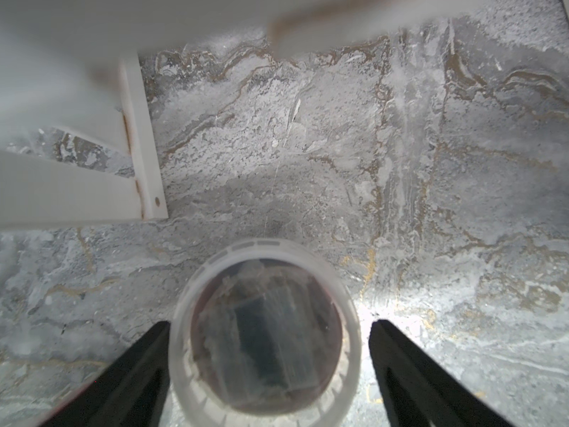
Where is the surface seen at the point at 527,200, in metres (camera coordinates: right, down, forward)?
(0.148, -0.008, 0.152)

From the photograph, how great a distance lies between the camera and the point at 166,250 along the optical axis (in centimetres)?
14.6

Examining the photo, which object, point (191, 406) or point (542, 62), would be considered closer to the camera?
point (191, 406)

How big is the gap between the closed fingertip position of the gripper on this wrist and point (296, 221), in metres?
0.067

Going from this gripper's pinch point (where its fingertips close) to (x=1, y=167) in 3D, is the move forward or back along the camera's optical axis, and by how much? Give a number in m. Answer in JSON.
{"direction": "back", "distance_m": 0.039}

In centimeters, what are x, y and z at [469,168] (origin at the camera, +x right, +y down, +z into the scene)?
(11.4, -2.6, 15.1)

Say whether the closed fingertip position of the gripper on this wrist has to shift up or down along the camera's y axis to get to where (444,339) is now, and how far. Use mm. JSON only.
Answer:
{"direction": "down", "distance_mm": 25}

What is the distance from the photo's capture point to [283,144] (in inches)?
5.82

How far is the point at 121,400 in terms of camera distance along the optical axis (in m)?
0.066

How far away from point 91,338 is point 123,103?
0.438ft

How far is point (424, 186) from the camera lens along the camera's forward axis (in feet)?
0.494

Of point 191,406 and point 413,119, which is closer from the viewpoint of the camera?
point 191,406

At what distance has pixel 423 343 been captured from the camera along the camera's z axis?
0.497ft

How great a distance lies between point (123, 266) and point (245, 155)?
0.100 m

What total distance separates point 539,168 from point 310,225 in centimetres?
14.4

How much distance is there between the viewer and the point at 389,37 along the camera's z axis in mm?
149

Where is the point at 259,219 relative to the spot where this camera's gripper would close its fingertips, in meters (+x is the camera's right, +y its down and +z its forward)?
(-0.011, -0.042, 0.050)

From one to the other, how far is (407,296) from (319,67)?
5.64 inches

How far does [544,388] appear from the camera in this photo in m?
0.154

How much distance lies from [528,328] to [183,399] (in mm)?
193

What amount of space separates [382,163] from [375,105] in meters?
0.034

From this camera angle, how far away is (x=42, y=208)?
6.9 cm

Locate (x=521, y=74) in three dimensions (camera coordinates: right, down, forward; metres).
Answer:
(0.148, -0.081, 0.152)

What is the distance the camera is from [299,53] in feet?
0.486

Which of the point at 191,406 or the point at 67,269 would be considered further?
the point at 67,269
